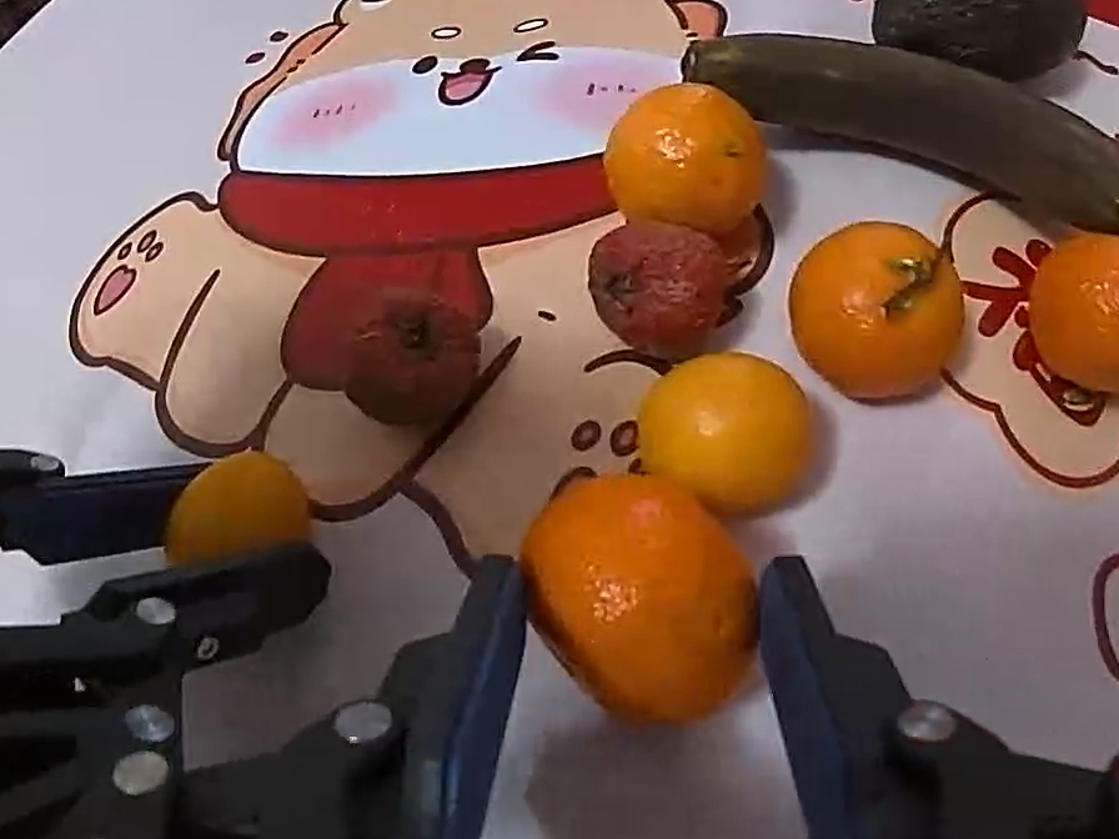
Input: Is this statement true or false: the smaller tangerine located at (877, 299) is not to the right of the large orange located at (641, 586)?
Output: false
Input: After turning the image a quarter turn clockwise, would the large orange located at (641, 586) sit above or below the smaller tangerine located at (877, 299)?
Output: above
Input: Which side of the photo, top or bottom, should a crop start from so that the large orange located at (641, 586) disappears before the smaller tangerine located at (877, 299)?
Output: bottom
